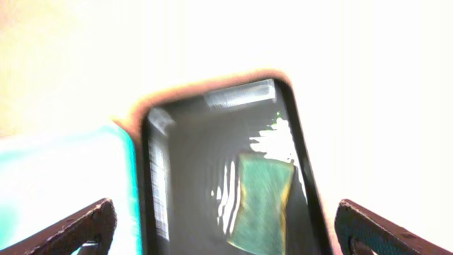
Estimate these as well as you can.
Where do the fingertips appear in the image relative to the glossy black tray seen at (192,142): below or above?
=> below
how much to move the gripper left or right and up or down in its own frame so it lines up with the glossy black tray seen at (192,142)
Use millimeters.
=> 43mm left, 72mm down
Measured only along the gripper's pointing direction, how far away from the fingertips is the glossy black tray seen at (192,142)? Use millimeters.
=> 192mm
